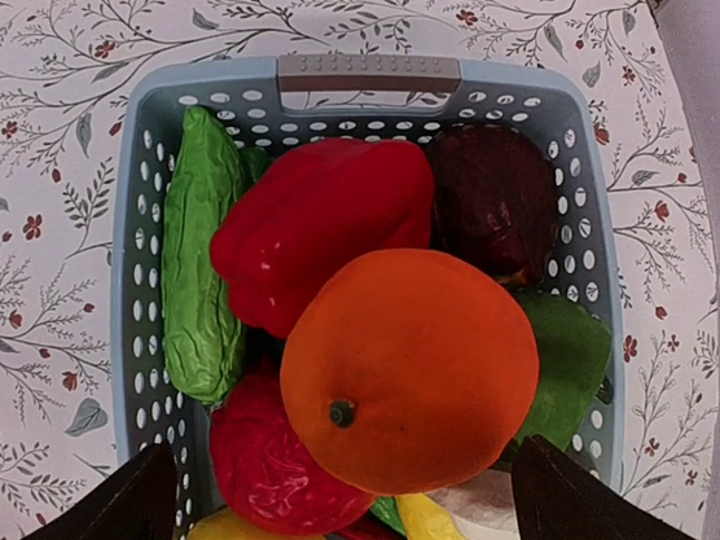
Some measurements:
**Question:** Measure the gap from the fingertips to the red pepper at (338, 200). Use cm. Just the number.
**Answer:** 9.0

**Question:** In the robot's wrist image, does the tool tip move up or down to aim at the yellow lemon at (223, 532)?
**Answer:** down

**Question:** how much further forward from the gripper tips to the yellow lemon at (223, 532)
Use cm. Just the number.
**Answer:** 3.0

**Question:** Estimate how far from the lens the green vegetable at (202, 332) is. Use cm. Just the number.
**Answer:** 17.4

**Question:** How far should you strafe to line up with the yellow lemon at (223, 532) (cm)? Just the number. Use signs: + is right.
**Answer:** -5.2

**Question:** Verify: TCP axis passes within 4.4 cm of the green vegetable at (202, 332). Answer yes or no.
**Answer:** No.

